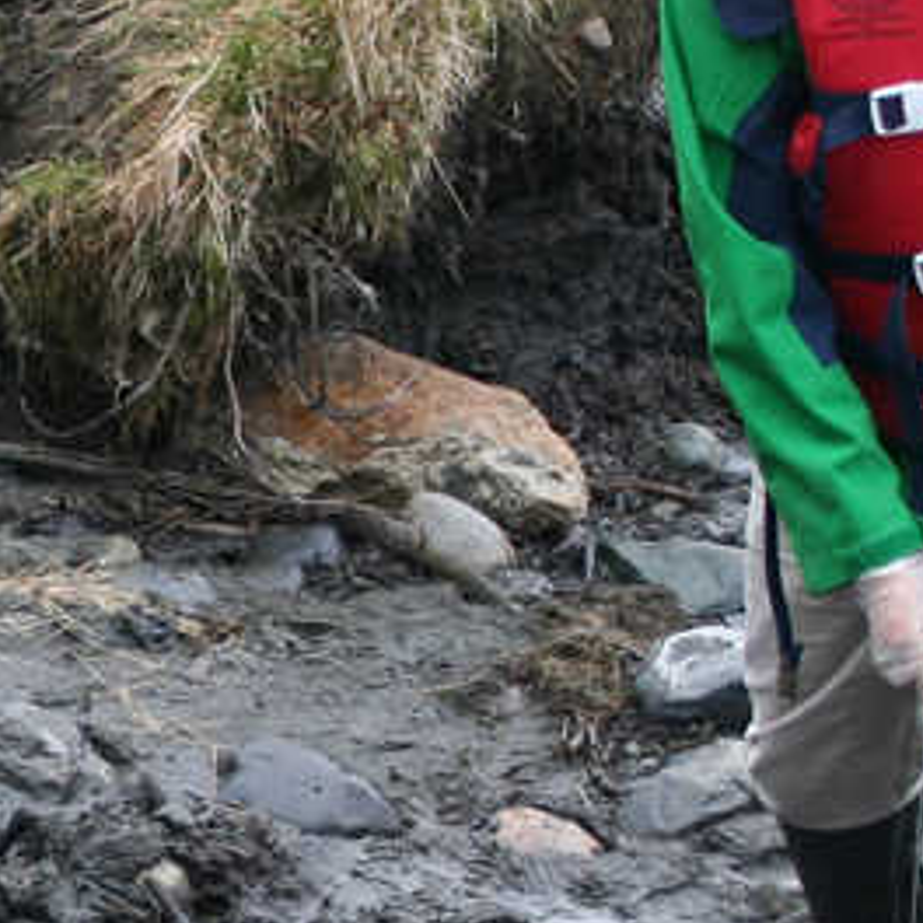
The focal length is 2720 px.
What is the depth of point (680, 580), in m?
5.838
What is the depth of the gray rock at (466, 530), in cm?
579.3
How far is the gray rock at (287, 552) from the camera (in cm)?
575.4
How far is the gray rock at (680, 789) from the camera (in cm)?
496.9
